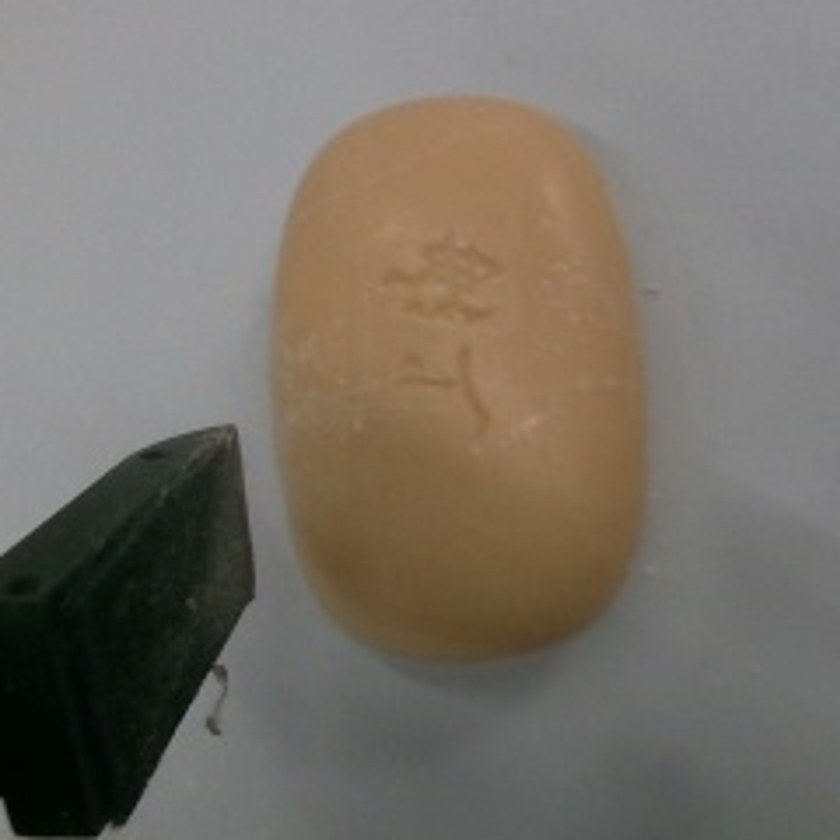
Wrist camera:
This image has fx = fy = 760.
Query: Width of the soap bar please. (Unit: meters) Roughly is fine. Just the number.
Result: 0.05
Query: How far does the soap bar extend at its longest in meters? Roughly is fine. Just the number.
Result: 0.08
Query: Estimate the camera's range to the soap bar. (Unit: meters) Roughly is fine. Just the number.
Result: 0.11
